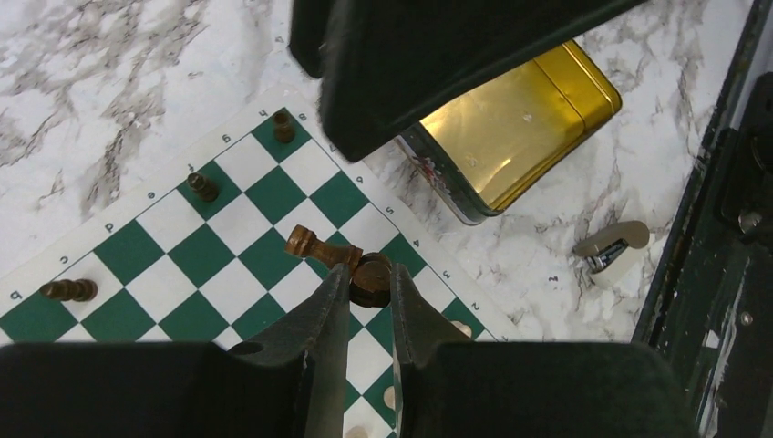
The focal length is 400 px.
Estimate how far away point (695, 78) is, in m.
0.435
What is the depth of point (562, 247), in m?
0.366
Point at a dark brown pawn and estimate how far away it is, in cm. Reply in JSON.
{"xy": [63, 289], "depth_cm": 25.6}
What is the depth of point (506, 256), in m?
0.354
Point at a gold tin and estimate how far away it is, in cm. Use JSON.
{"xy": [498, 136], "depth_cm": 37.0}
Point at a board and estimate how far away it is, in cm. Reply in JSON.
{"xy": [186, 262], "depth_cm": 30.3}
